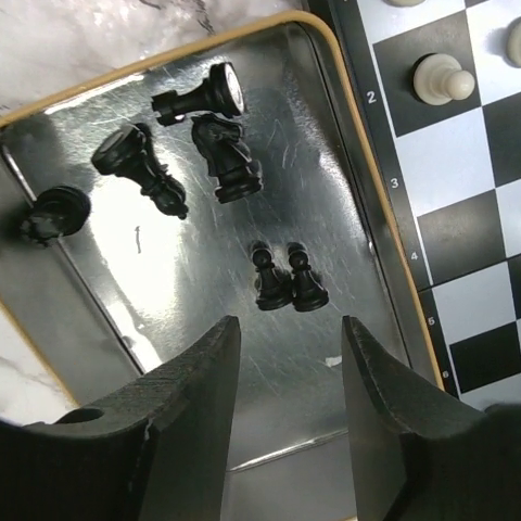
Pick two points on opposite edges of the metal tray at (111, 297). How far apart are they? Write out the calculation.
True span ~ 13.2 cm
Opposite edges: (41, 357), (393, 238)
Span in pixels = sqrt((393 - 41)**2 + (357 - 238)**2) = 372 px
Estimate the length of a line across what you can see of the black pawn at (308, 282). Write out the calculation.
True span ~ 2.4 cm
Opposite edges: (306, 251), (311, 309)
Span in pixels = sqrt((311 - 306)**2 + (309 - 251)**2) = 58 px
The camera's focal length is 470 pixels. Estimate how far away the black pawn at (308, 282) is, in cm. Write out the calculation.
Distance from the camera = focal length * true span / span in pixels = 470 * 2.4 / 58 = 19.4 cm
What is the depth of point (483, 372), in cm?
21.8
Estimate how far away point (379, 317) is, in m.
0.211
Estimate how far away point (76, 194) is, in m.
0.167
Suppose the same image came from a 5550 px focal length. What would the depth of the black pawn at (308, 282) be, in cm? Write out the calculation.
Distance from the camera = focal length * true span / span in pixels = 5550 * 2.4 / 58 = 229.7 cm
